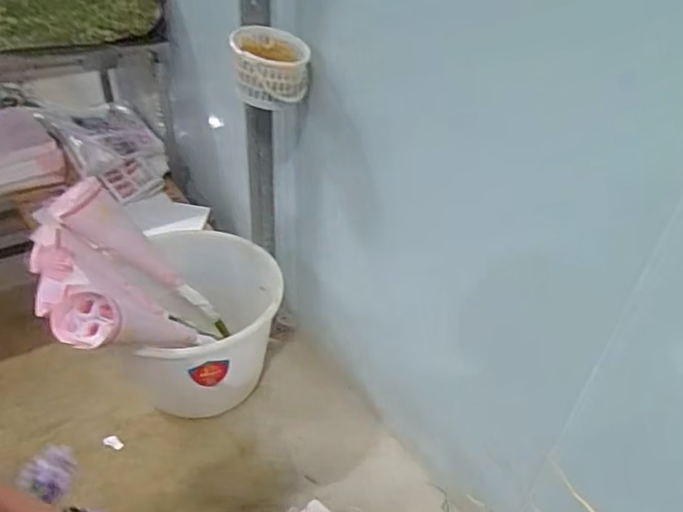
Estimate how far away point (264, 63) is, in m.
1.291
